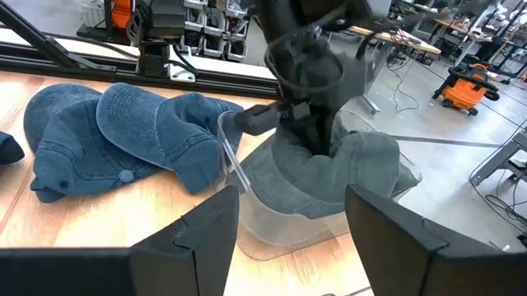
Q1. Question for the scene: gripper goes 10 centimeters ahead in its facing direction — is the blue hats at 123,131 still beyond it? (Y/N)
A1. Y

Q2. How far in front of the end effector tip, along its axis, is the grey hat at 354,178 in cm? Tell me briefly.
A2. 17.4 centimeters or so.

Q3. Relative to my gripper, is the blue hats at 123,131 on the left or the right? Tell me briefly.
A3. Left, judging by the image.

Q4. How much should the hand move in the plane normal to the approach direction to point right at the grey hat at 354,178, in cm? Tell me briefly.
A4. It's 9.0 centimeters right and 8.0 centimeters down.

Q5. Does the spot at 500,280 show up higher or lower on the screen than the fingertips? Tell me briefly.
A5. In the picture, the spot at 500,280 appears lower than the fingertips.

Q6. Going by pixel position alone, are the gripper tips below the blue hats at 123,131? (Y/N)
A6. Y.

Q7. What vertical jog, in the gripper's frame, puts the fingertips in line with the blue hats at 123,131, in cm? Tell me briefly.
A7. Move 4.5 centimeters down.

